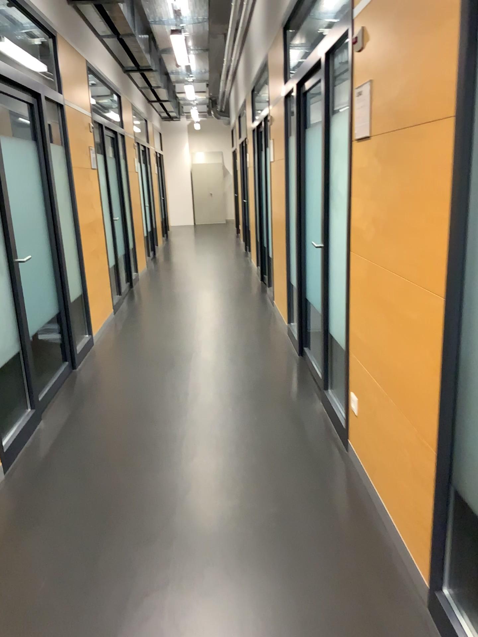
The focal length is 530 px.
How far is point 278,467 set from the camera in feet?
8.85

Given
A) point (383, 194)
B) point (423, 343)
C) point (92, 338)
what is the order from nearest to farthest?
point (423, 343)
point (383, 194)
point (92, 338)

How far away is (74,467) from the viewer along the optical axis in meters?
2.77

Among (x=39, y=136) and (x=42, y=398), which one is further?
(x=39, y=136)

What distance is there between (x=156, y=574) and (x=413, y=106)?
1.87 metres

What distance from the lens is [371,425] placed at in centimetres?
233

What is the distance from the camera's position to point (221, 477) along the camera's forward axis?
263 centimetres

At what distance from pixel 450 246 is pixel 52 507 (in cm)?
205

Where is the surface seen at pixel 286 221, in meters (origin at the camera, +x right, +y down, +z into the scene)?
(0.41, -0.77, 4.50)

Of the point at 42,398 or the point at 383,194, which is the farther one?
the point at 42,398

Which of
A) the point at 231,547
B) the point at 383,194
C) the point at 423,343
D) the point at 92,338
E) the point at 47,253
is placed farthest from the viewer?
the point at 92,338

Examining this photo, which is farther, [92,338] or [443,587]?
[92,338]

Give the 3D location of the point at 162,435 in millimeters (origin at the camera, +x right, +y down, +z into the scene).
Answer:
(-445, 724, 3086)

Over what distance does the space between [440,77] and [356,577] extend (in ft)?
5.56

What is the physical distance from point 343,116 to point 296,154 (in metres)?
1.35

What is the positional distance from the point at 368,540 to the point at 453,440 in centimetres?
80

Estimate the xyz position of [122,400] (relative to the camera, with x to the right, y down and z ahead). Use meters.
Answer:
(-0.79, 0.61, 3.60)

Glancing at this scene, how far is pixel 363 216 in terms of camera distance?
90.2 inches

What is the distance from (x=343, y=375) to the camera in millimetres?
2801

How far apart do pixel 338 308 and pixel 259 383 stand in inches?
46.5

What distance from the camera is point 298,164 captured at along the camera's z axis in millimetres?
3881

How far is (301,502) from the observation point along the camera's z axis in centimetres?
240

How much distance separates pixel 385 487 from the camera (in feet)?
6.88
